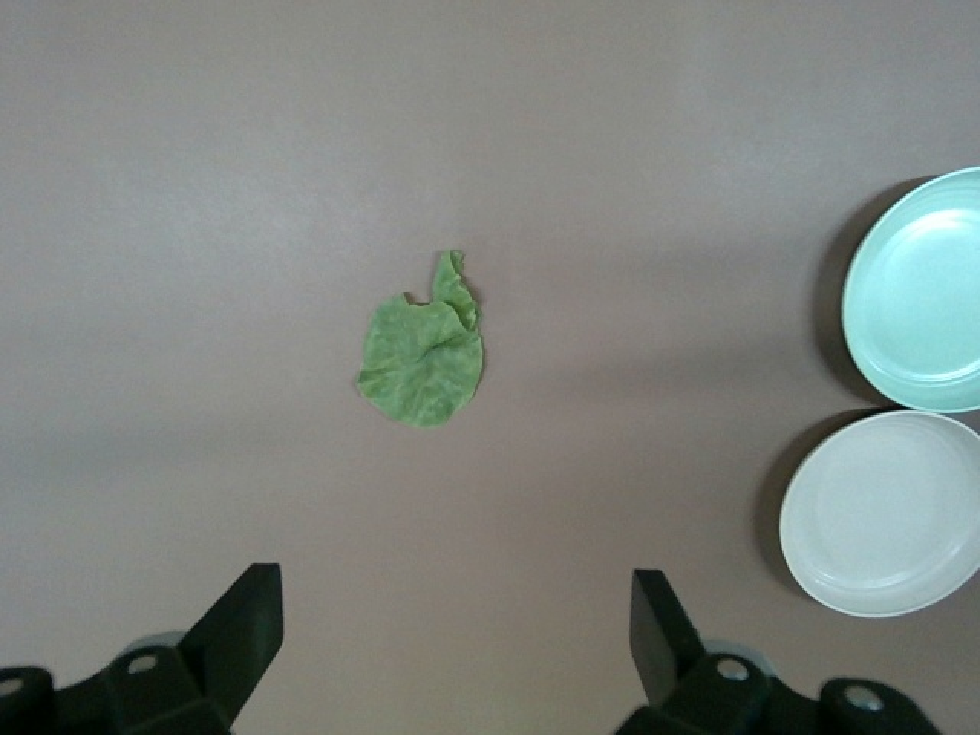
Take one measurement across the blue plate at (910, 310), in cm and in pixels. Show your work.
Real size ≈ 17.5 cm
Edge pixels: (911, 193), (911, 406)
Size in the image = 406 - 193 = 213 px
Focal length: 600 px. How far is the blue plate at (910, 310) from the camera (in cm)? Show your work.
Depth = focal length × real size / size in the image = 600 × 17.5 / 213 = 49.3 cm
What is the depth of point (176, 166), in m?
0.47
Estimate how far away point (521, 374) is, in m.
0.51
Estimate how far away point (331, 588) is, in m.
0.56
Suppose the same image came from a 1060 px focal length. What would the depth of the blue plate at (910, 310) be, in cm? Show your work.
Depth = focal length × real size / size in the image = 1060 × 17.5 / 213 = 87.1 cm
